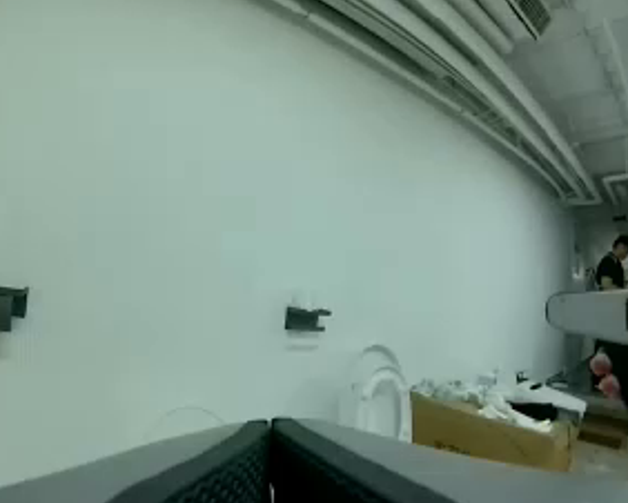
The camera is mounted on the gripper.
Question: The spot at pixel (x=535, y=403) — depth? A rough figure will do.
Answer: 1.53 m

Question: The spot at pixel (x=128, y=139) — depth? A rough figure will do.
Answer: 1.00 m

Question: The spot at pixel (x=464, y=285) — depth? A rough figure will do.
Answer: 2.26 m

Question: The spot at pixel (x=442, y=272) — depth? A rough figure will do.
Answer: 2.09 m

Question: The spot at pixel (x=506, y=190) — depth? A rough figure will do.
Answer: 2.86 m

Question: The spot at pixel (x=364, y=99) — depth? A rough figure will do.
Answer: 1.73 m

